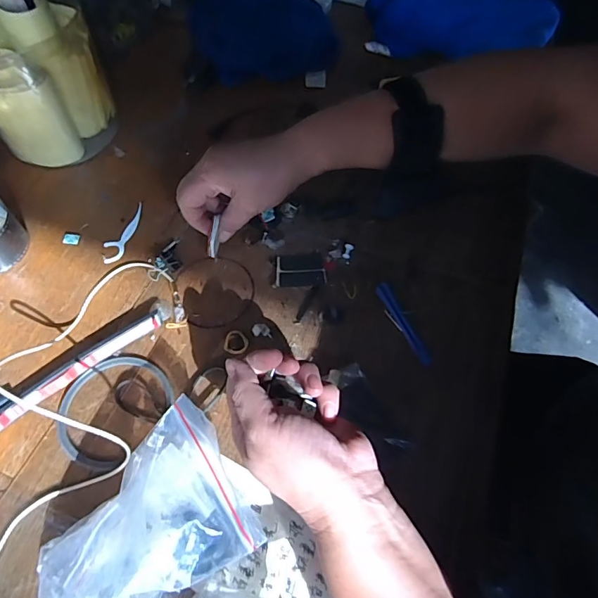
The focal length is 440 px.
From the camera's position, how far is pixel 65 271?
1.327ft

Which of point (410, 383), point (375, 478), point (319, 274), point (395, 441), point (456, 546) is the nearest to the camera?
point (375, 478)

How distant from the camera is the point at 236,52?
1.712ft

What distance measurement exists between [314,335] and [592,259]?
1.256 m

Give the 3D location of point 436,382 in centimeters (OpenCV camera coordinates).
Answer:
(11.1, 6.7, 35.6)

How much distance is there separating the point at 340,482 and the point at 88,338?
252 millimetres

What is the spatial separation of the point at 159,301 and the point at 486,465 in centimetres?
29.6

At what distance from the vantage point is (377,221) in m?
0.425

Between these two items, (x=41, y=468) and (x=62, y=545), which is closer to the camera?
(x=62, y=545)

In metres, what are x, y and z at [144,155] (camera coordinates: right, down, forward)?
(-0.169, -0.157, 0.480)

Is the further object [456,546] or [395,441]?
[395,441]

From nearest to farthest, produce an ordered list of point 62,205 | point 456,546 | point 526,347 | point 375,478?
point 375,478, point 456,546, point 62,205, point 526,347

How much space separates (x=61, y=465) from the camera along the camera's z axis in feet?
1.057

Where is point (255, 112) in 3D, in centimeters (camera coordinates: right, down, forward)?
(-5.0, -21.3, 50.2)

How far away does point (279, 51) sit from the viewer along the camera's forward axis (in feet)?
1.752

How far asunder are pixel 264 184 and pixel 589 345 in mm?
1168

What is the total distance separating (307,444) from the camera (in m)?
0.239

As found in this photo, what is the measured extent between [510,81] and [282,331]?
252 mm

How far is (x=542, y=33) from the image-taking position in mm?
541

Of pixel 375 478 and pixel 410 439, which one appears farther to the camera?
pixel 410 439

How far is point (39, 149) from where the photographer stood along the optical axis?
44.2 cm

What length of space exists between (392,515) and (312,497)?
0.048 meters

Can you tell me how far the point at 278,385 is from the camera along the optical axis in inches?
11.72
